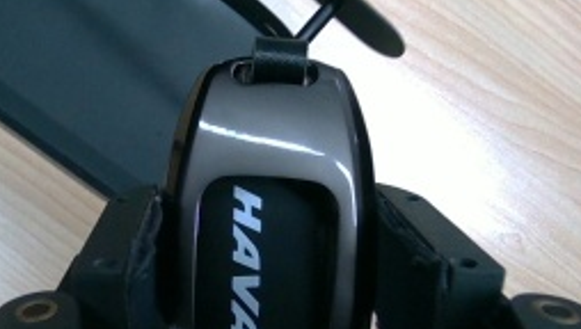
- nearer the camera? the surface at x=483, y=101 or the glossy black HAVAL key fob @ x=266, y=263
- the glossy black HAVAL key fob @ x=266, y=263
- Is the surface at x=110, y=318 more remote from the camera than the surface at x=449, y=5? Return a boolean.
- false
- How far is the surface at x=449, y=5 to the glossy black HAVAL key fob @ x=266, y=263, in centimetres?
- approx. 31.8 cm
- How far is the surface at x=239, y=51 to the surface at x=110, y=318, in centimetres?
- approx. 28.6 cm
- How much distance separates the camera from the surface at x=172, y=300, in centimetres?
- approx. 9.0 cm
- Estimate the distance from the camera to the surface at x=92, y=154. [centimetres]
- approx. 32.0 cm
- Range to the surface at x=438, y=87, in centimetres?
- approx. 36.1 cm
